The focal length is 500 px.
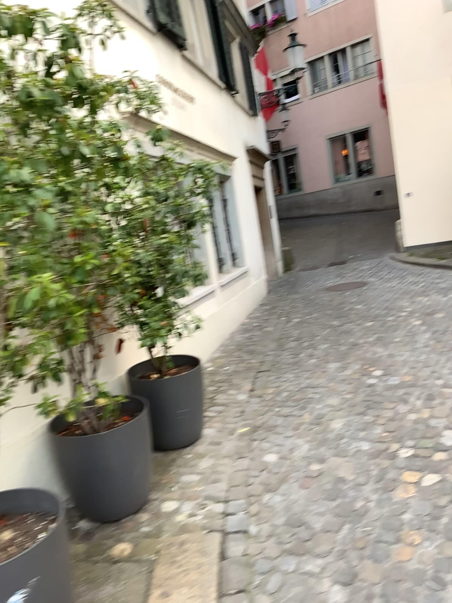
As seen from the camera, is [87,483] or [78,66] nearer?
[78,66]

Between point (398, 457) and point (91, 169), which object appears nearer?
point (91, 169)

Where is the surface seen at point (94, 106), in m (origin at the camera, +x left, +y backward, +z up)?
(0.50, -1.92, 0.74)

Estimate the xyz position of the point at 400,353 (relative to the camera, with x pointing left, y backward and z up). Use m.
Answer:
(-1.58, -4.60, -0.49)

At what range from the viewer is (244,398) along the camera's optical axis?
418 cm

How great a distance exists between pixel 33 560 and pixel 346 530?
1.38 m

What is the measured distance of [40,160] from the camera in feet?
5.92

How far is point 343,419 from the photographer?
136 inches

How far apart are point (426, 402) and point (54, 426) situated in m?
2.44

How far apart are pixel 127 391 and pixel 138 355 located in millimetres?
763

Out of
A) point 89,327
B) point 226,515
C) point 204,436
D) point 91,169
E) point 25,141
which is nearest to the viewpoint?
point 25,141

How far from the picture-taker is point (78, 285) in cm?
211

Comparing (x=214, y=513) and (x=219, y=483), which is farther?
(x=219, y=483)

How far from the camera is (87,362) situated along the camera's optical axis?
2736mm

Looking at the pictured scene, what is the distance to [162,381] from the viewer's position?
328 centimetres

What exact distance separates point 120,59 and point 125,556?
162 inches

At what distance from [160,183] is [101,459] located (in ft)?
4.79

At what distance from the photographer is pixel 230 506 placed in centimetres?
267

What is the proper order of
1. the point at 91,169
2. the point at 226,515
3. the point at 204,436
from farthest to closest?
the point at 204,436 > the point at 226,515 > the point at 91,169

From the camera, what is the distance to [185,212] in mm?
2777

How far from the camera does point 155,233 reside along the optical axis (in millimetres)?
2754

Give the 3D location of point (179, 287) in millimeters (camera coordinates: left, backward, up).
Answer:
(289, -3033, 74)

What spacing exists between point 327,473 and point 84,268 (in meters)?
1.76
